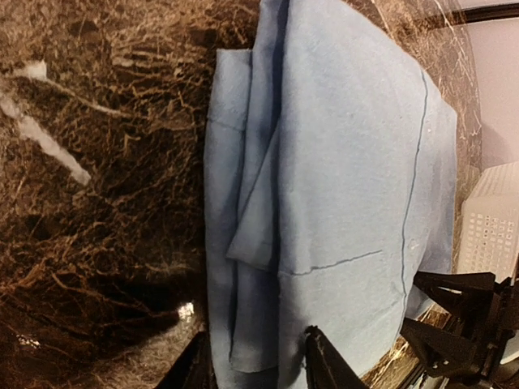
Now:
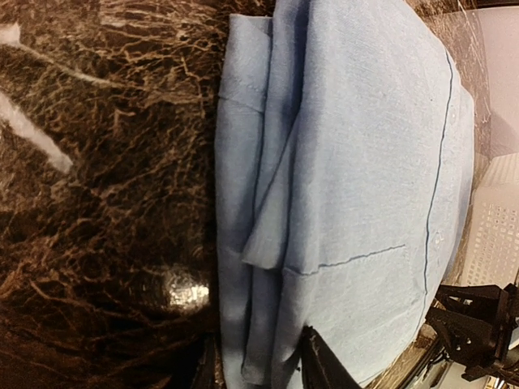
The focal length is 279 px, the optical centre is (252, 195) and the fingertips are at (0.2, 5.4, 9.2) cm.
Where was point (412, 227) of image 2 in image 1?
[386, 234]
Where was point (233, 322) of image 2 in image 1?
[220, 312]
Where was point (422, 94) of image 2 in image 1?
[391, 112]
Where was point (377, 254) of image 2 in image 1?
[359, 258]
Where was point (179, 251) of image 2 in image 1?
[176, 251]
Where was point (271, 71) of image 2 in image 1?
[251, 97]
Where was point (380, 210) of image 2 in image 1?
[356, 218]
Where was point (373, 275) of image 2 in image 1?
[358, 279]
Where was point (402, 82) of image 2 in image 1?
[369, 102]
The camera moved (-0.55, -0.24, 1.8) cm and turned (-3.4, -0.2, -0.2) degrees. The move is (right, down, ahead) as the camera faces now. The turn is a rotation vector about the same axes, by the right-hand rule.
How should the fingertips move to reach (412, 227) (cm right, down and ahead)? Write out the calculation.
In image 1: (386, 234)
Lens distortion: too large to triangulate
Depth ≈ 14.4 cm
Right of the camera ≈ 9.4 cm
Down from the camera ≈ 1.9 cm
From the fingertips = (right, down, depth) - fingertips = (9.4, 1.9, 14.4) - (0.2, 5.4, 9.2) = (9.2, -3.5, 5.2) cm
Is that point where the fingertips would close? no
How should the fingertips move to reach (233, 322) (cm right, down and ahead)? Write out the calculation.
In image 1: (220, 312)
Lens distortion: small
With the camera's turn undone = (220, 312) rotated by (3.4, 0.2, 0.2) degrees = (221, 293)
Shift in y = 293 - 322 = -29 px
Pixels from centre = 293 - 195 = 98 px
Depth = (focal length × move down - pixels from centre × move ahead) / shift = (279 × (-0.24) - 98 × 1.8) / (-29) = (-66.96 - 176.4) / (-29) = -243.36 / (-29) = 8.4 cm
Right of the camera ≈ -0.6 cm
Down from the camera ≈ 4.1 cm
From the fingertips = (right, down, depth) - fingertips = (-0.6, 4.1, 8.4) - (0.2, 5.4, 9.2) = (-0.8, -1.3, -0.8) cm
Is that point where the fingertips would close? maybe
